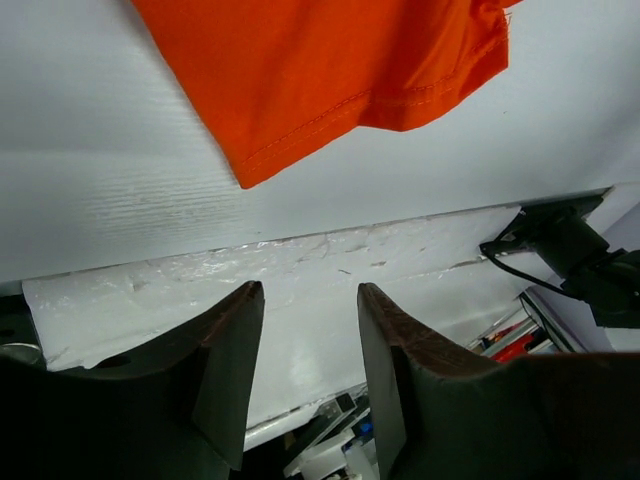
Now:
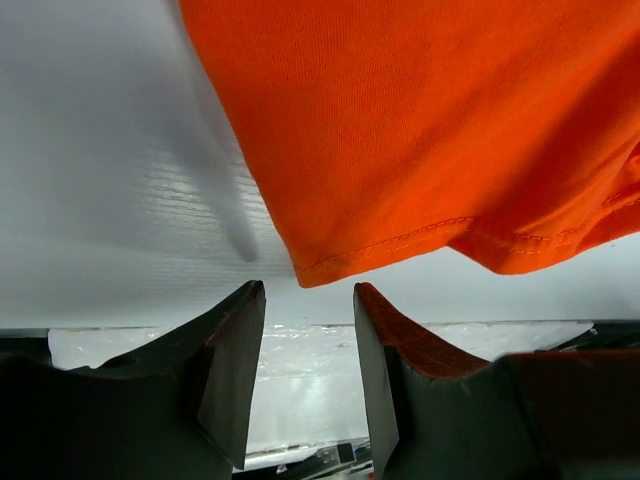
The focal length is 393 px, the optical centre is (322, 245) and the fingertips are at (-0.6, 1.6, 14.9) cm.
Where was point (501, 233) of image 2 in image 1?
[394, 94]
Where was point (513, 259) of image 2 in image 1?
[409, 114]
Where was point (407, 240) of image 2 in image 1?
[321, 122]
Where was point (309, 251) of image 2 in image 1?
[239, 144]
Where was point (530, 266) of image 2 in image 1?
[425, 117]
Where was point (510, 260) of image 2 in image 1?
[407, 115]
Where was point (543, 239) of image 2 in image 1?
[427, 88]
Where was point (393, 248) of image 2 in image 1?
[312, 132]
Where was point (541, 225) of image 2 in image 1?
[421, 74]
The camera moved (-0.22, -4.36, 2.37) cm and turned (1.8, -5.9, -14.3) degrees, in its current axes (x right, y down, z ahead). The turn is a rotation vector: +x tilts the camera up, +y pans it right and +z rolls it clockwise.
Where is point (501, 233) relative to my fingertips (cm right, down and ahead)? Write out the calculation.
In image 1: (394, 94)
Lens distortion: small
Without the rotation = (394, 94) rotated by (-1.8, 5.9, 14.3) degrees = (470, 132)
Disparity in y = 132 − 233 = -101 px
Pixels from centre = 132 − 245 = -113 px
Depth = (focal length × move down − pixels from centre × move ahead) ÷ disparity = (393 × (-4.36) − (-113) × 2.37) ÷ (-101) = (-1713.48 − (-267.81)) ÷ (-101) = -1445.67 ÷ (-101) = 14.3 cm
Right of the camera = (x − centre x) × depth ÷ focal length = (501 − 322) × 14.3 ÷ 393 = 6.5 cm
Down from the camera = (y − centre y) × depth ÷ focal length = (233 − 245) × 14.3 ÷ 393 = -0.4 cm
Offset = (right, down, depth) − fingertips = (6.5, -0.4, 14.3) − (-0.6, 1.6, 14.9) = (7.1, -2.0, -0.6) cm
Between the fingers? no
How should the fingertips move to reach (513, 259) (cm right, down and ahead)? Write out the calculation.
In image 1: (409, 114)
Lens distortion: small
Without the rotation = (409, 114) rotated by (-1.8, 5.9, 14.3) degrees = (480, 155)
Disparity in y = 155 − 259 = -104 px
Pixels from centre = 155 − 245 = -90 px
Depth = (focal length × move down − pixels from centre × move ahead) ÷ disparity = (393 × (-4.36) − (-90) × 2.37) ÷ (-104) = (-1713.48 − (-213.3)) ÷ (-104) = -1500.18 ÷ (-104) = 14.4 cm
Right of the camera = (x − centre x) × depth ÷ focal length = (513 − 322) × 14.4 ÷ 393 = 7.0 cm
Down from the camera = (y − centre y) × depth ÷ focal length = (259 − 245) × 14.4 ÷ 393 = 0.5 cm
Offset = (right, down, depth) − fingertips = (7.0, 0.5, 14.4) − (-0.6, 1.6, 14.9) = (7.6, -1.1, -0.5) cm
Between the fingers? no
